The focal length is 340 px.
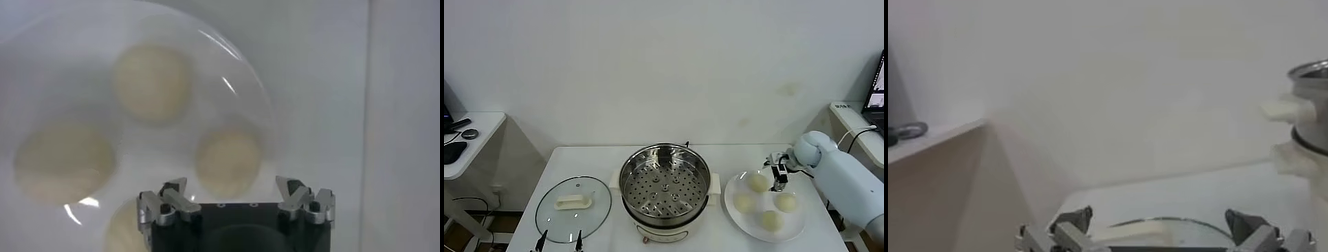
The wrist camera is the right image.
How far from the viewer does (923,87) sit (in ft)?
2.776

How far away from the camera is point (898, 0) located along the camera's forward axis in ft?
2.673

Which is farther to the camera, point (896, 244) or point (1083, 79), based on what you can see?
point (896, 244)

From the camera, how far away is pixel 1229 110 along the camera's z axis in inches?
27.47

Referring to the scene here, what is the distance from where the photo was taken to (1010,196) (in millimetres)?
863

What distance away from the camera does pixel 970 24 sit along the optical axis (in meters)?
0.787

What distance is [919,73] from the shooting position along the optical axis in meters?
0.841

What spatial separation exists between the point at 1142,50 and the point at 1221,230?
400 millimetres

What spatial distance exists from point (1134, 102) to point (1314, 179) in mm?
452

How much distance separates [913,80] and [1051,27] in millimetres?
365

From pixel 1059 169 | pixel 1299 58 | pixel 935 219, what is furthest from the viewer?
pixel 935 219

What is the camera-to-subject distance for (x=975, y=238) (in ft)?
2.995

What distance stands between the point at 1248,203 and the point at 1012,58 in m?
0.577

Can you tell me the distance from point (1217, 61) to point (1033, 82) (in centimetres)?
40.3

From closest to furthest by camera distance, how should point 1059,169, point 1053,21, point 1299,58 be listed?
point 1299,58
point 1053,21
point 1059,169

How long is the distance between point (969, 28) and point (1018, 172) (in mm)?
344

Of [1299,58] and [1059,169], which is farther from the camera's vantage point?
[1059,169]

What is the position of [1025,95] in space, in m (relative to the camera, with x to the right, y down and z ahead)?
(-0.183, -0.067, 0.794)

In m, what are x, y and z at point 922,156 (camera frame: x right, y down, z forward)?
(-0.453, 0.074, 0.887)

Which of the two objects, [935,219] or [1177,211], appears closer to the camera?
[1177,211]

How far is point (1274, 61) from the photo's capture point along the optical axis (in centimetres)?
65.8

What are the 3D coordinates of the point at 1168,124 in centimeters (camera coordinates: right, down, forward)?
(13.5, -0.4, 73.3)

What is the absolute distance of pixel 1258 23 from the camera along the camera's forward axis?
0.650 m
